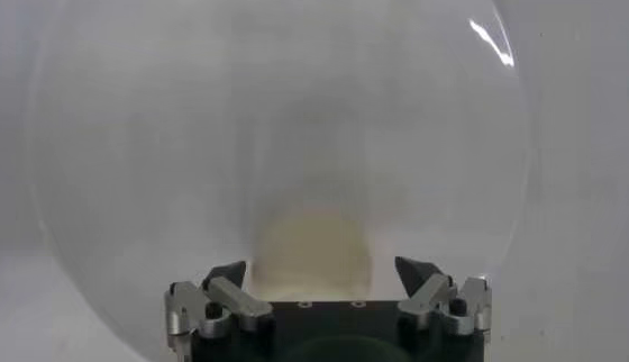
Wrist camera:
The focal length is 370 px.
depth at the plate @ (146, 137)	209 mm
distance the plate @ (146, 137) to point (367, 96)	142 mm
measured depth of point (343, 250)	251 mm
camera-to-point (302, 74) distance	236 mm
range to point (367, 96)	251 mm
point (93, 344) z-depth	215 mm
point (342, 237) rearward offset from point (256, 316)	105 mm
